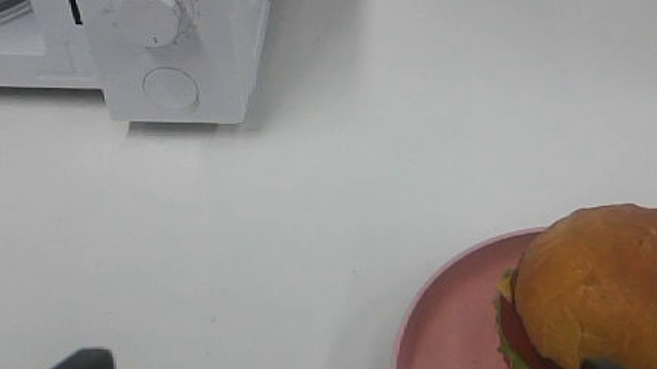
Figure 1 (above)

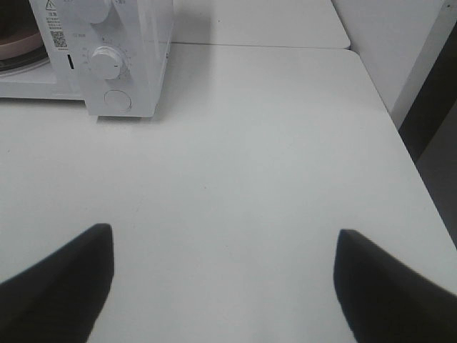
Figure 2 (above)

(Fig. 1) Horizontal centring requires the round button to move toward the right.
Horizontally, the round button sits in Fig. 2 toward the left.
